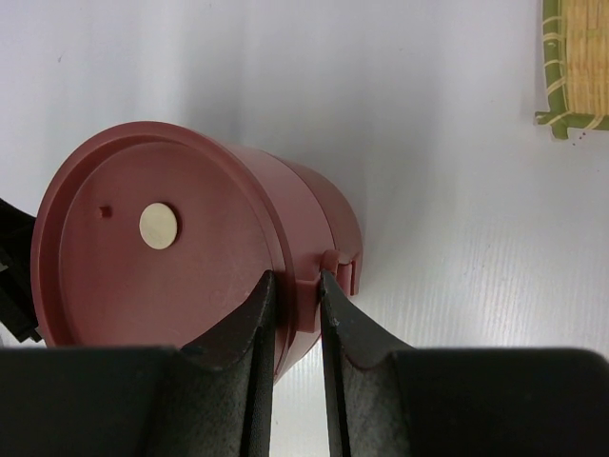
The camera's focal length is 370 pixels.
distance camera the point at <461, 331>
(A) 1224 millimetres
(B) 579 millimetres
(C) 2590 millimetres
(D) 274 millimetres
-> D
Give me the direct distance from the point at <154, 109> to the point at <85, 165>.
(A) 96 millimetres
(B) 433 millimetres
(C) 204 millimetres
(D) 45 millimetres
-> C
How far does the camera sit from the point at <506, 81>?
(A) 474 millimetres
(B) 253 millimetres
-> B
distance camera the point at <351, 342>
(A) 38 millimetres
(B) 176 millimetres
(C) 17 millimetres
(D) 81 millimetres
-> D
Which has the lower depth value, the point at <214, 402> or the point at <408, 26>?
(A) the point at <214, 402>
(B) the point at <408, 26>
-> A
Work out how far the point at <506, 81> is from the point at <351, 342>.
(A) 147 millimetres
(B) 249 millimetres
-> B
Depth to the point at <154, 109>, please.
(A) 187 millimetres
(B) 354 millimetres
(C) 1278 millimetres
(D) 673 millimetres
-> B
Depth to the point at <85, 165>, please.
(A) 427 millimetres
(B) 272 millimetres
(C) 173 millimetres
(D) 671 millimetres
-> C
